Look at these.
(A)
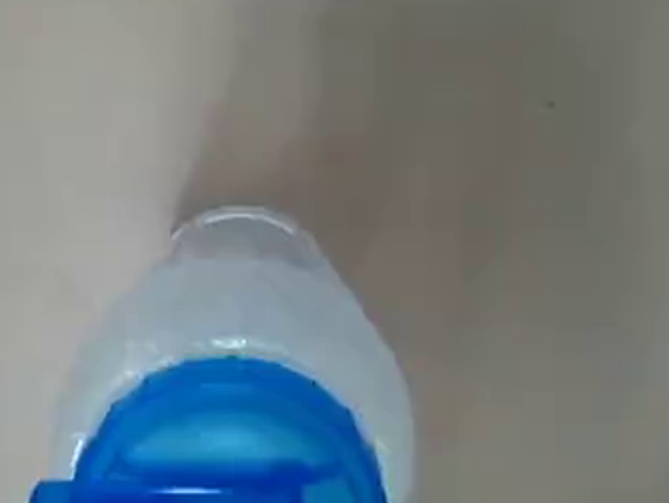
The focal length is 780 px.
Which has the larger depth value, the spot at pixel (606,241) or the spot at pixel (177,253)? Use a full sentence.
Depth comparison of the spot at pixel (606,241) and the spot at pixel (177,253): the farther is the spot at pixel (606,241).
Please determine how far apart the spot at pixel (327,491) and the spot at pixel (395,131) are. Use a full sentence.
The real-world distance between the spot at pixel (327,491) and the spot at pixel (395,131) is approximately 262 millimetres.
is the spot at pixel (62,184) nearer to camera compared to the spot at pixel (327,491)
nope
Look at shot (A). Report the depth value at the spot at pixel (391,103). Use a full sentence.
The distance between the camera and the spot at pixel (391,103) comes out to 376 millimetres.
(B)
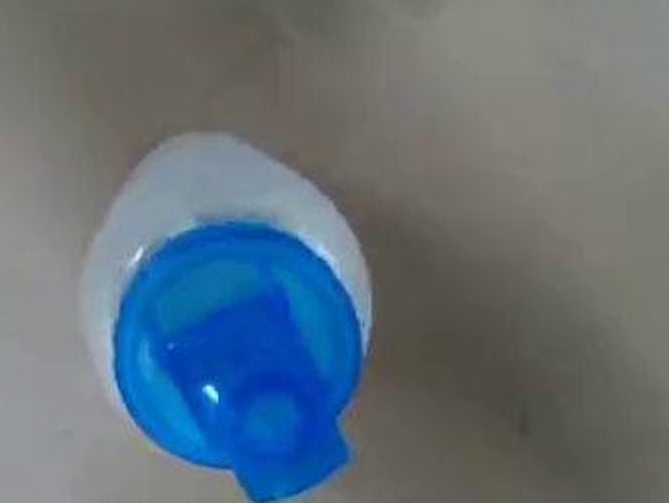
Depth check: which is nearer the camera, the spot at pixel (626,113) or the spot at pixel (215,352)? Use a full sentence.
Between the spot at pixel (626,113) and the spot at pixel (215,352), the one closer to the camera is the spot at pixel (215,352).
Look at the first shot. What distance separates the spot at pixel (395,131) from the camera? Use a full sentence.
The distance from the camera to the spot at pixel (395,131) is 378 millimetres.
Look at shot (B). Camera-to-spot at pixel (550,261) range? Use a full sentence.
The camera sees the spot at pixel (550,261) at a depth of 467 millimetres.
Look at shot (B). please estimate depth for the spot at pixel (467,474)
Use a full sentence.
As far as I can tell, the spot at pixel (467,474) is 485 millimetres from the camera.
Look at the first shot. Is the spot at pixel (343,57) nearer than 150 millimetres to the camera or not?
nope
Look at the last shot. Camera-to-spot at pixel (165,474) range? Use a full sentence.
As far as I can tell, the spot at pixel (165,474) is 447 millimetres from the camera.
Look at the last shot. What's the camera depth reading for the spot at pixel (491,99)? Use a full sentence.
Looking through the camera, the spot at pixel (491,99) is about 441 millimetres away.
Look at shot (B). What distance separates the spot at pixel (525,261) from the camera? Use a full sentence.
From where the picture was taken, the spot at pixel (525,261) is about 464 millimetres away.
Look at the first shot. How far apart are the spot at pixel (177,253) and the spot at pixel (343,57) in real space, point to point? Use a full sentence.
The spot at pixel (343,57) lies at a distance from the spot at pixel (177,253) of about 141 millimetres.
